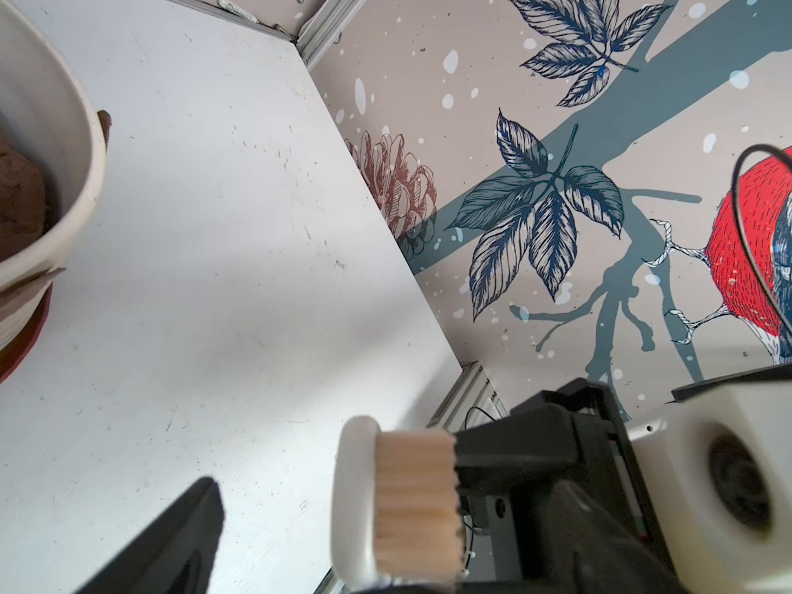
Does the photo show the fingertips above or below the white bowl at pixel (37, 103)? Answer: In the photo, the fingertips are below the white bowl at pixel (37, 103).
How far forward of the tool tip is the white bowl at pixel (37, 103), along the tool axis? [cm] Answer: The white bowl at pixel (37, 103) is 18.5 cm ahead.
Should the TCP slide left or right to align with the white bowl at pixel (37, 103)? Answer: Left, no doubt.
